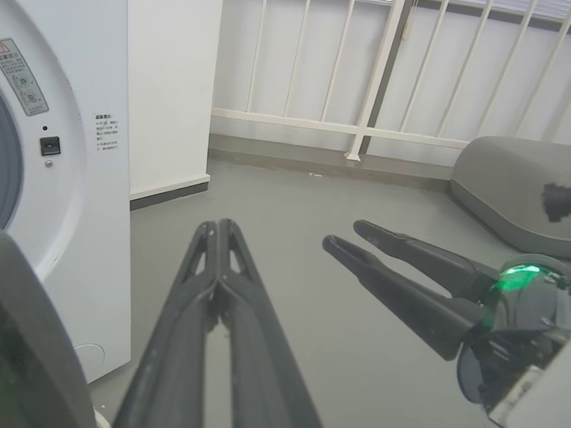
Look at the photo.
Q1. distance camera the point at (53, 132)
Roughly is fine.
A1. Looks like 14 inches.

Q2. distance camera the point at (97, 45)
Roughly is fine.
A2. Looks like 13 inches.

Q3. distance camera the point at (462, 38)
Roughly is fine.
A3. Looks like 66 inches.

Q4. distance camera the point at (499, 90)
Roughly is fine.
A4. Looks like 69 inches.

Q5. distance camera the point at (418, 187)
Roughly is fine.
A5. Looks like 71 inches.

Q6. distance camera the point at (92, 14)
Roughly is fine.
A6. Looks like 13 inches.

